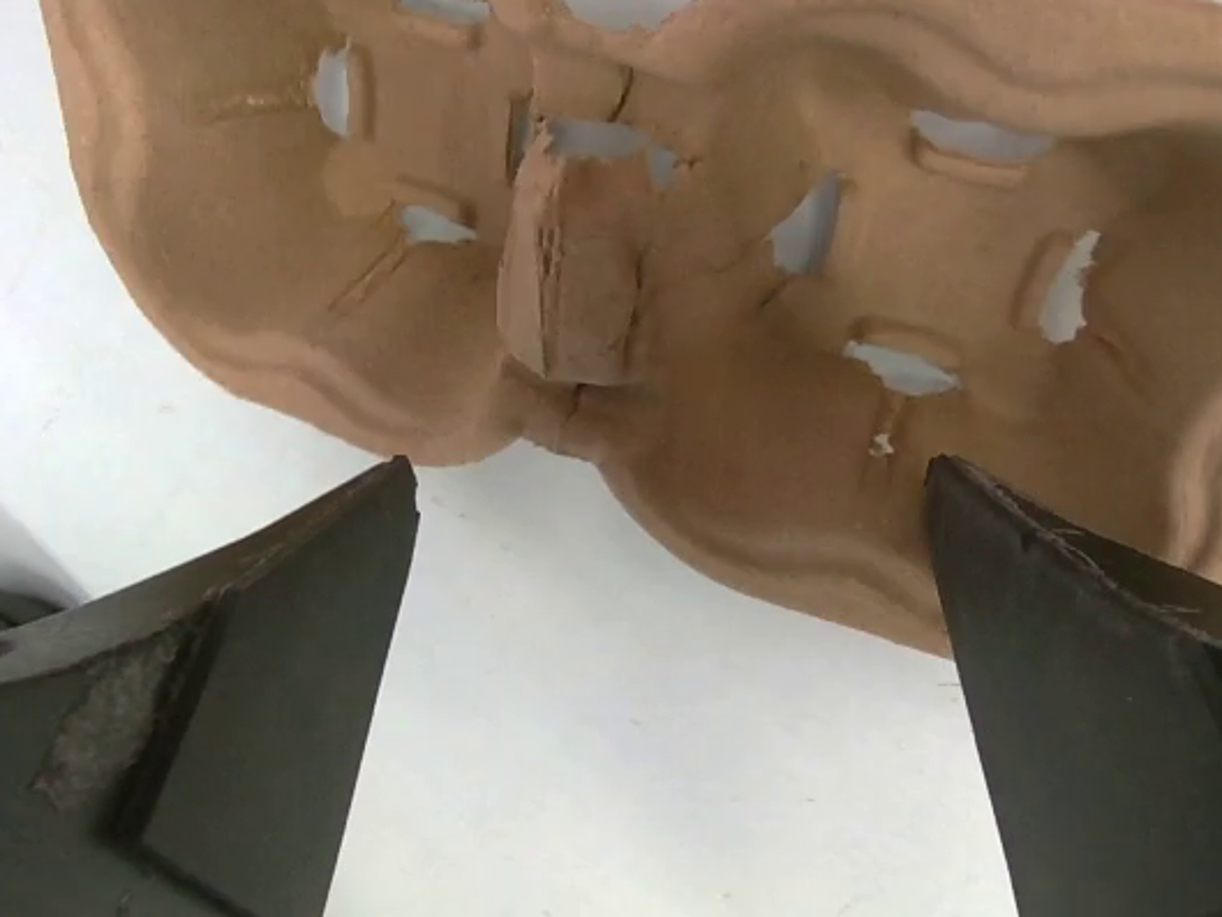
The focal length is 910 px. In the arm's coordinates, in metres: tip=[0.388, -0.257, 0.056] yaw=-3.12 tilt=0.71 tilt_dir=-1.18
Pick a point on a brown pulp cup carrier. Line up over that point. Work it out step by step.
Brown pulp cup carrier: pixel (611, 317)
Where the gripper would land: (666, 477)
Error right in the image ≈ -0.006 m
Error up in the image ≈ 0.028 m
Image right, in the arm's axes = (cos(yaw), sin(yaw)) = (cos(-3.12), sin(-3.12)) = (-1.000, -0.022)
Image up, in the arm's axes = (-sin(yaw), cos(yaw)) = (0.022, -1.000)
Move = error right · image right + error up · image up = -0.006 · (-1.000, -0.022) + 0.028 · (0.022, -1.000) = (0.007, -0.028) m
Target = tip + move = (0.388, -0.257) + (0.007, -0.028) = (0.395, -0.285) m
Distance to move = √(0.007² + (-0.028)²) = 0.029 m
Already lined up (within 0.02 m)? 0.029 ≥ 0.02, so no
